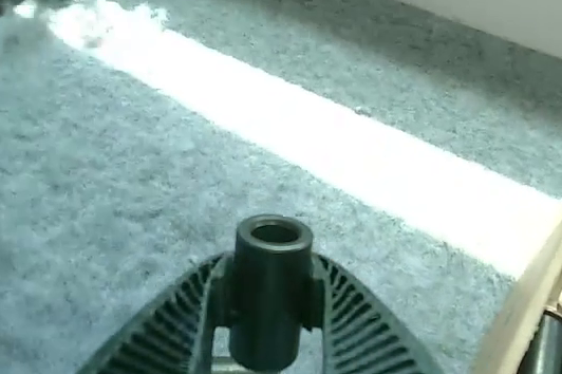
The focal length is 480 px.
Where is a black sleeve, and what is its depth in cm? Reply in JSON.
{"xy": [270, 270], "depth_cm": 11.2}
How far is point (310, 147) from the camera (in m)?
0.289
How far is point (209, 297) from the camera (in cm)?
10.8
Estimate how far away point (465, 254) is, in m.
0.249
